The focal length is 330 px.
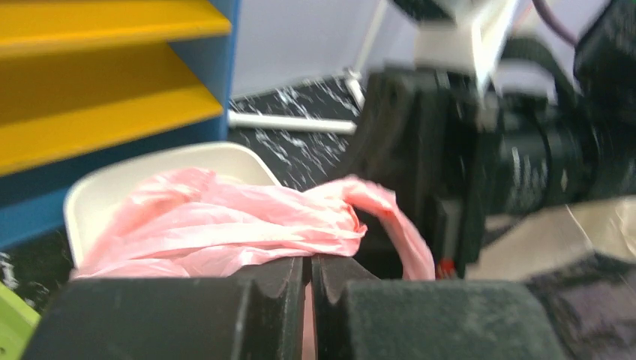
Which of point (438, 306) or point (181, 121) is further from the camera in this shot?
point (181, 121)

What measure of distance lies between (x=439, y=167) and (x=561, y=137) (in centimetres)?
5.7

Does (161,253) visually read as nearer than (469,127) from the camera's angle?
Yes

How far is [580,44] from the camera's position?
142 millimetres

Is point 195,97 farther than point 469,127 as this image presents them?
Yes

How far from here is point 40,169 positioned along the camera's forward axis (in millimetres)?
485

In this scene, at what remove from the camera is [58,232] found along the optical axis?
17.65 inches

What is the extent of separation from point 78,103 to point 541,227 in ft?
1.87

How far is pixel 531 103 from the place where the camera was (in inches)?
5.86

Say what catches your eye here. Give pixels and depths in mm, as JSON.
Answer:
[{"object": "grocery bag", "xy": [225, 226], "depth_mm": 98}]

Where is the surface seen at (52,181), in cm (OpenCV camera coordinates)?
(-39.0, -0.3, 48.0)

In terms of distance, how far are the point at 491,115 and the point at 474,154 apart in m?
0.02

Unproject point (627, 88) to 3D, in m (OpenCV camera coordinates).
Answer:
(0.124, -0.037, 0.126)

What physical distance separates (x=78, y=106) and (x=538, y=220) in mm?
568

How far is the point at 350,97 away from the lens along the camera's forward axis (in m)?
0.88

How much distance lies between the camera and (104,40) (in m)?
0.32

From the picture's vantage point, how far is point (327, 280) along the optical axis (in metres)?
0.07

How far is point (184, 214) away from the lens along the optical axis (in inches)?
4.36
